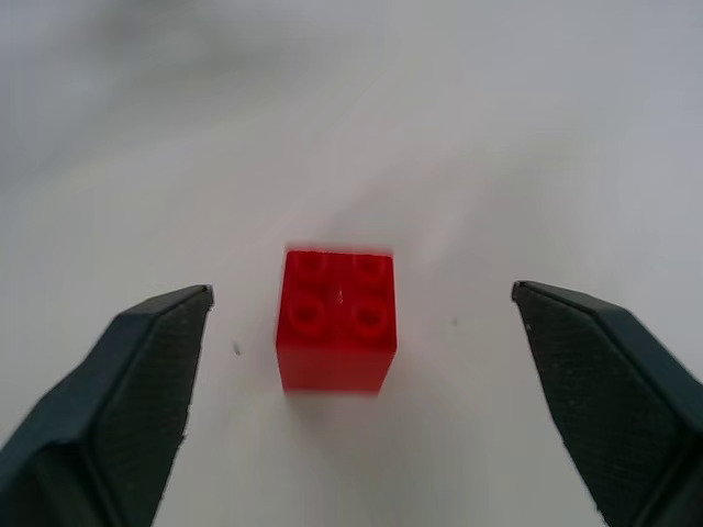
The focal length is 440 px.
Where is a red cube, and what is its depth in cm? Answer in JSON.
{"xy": [336, 317], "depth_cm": 11.9}
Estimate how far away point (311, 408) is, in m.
0.142
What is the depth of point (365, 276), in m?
0.125
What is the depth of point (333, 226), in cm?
18.5
